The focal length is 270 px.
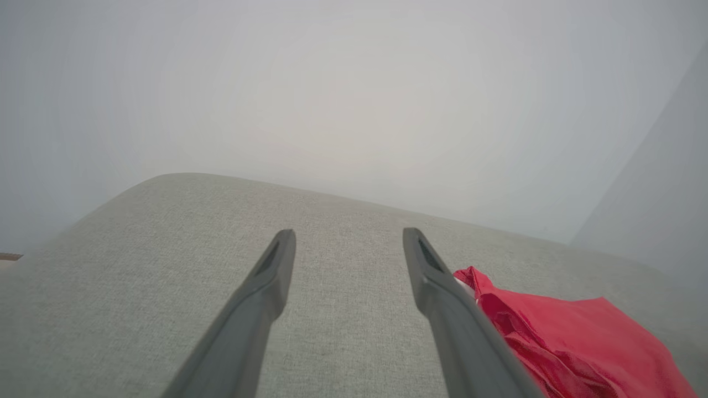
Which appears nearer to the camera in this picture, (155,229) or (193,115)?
(155,229)

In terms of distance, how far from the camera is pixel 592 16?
0.463 m

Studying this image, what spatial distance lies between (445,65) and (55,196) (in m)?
0.994

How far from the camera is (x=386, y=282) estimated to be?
0.905 feet

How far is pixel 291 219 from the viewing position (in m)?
0.342

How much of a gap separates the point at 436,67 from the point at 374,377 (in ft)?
1.680

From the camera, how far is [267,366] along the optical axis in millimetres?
192

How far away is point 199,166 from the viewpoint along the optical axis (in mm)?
611

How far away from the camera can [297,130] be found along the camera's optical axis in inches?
22.64

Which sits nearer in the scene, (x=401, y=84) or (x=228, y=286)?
(x=228, y=286)

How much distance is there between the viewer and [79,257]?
0.818 feet

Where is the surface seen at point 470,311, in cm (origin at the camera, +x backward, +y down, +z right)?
(-6.4, 2.9, 2.8)

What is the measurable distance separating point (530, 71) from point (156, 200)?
2.208 feet

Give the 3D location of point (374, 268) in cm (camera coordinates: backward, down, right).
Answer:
(-28.9, 8.1, 2.3)

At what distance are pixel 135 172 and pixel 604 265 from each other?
3.006 feet

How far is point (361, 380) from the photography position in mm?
197

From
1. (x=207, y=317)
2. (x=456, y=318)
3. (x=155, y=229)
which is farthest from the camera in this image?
(x=155, y=229)

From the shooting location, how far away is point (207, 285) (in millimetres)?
240

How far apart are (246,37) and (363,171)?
347 millimetres

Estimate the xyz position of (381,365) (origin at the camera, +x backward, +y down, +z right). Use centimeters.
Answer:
(-20.7, 13.3, 2.2)

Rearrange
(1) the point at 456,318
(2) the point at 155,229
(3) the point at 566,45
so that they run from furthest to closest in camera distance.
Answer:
(3) the point at 566,45 → (2) the point at 155,229 → (1) the point at 456,318

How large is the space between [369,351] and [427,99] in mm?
472

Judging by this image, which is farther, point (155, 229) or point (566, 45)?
point (566, 45)
